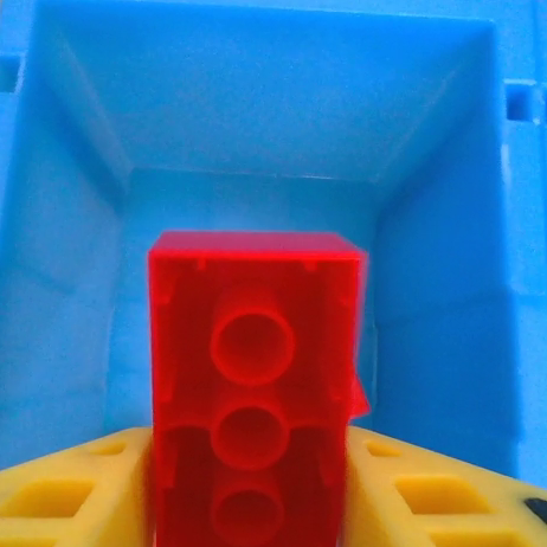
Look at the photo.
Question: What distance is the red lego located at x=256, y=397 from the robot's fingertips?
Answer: 1 in

